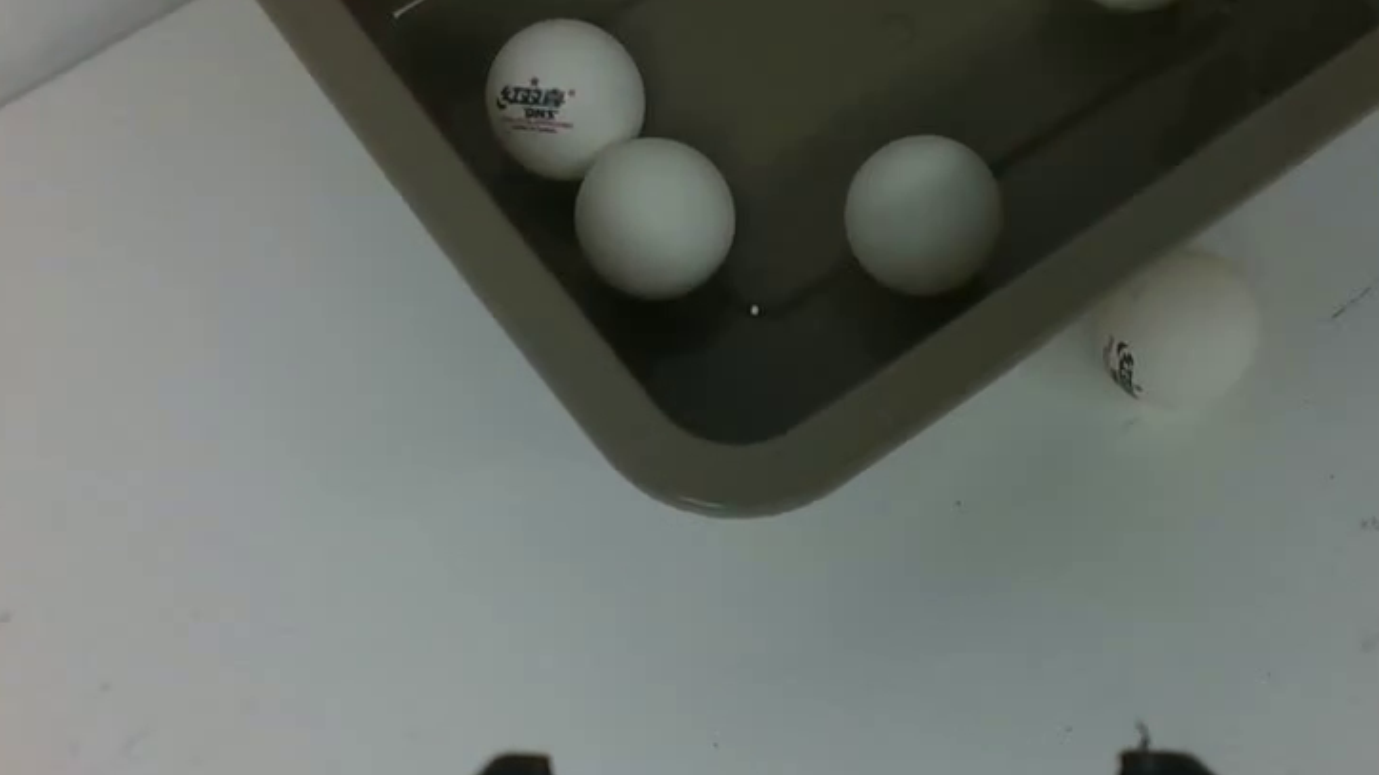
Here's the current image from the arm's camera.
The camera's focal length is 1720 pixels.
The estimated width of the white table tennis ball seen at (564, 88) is 39 mm.
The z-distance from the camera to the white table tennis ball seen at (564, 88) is 426 mm.
